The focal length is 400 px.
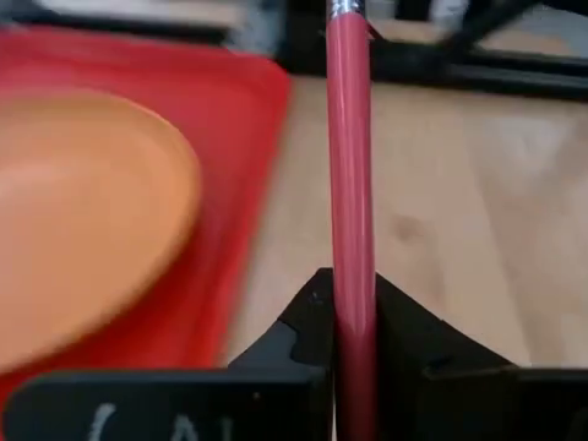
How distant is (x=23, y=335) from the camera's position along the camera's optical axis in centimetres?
23.7

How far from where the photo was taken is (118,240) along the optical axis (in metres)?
0.285

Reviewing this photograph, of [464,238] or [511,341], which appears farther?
[464,238]

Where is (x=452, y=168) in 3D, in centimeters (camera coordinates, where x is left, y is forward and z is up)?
(-14.5, 35.5, 4.7)

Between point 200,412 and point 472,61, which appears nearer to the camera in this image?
point 200,412

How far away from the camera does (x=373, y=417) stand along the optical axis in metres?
0.078

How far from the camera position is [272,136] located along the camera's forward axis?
1.162ft

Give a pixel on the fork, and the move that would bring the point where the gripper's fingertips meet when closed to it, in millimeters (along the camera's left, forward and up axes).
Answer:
(348, 184), offset (3, -24, 28)

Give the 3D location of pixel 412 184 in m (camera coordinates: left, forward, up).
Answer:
(-0.103, 0.340, 0.031)

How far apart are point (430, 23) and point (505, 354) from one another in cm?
50.1

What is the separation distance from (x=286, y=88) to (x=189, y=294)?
9.33 inches

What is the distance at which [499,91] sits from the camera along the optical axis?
0.440m

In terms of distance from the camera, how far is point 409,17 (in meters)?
0.595

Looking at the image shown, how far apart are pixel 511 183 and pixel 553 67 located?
212 mm

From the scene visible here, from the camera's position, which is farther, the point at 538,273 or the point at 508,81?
the point at 508,81

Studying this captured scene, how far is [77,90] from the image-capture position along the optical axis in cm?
42.4

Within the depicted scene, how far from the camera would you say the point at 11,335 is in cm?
23.7
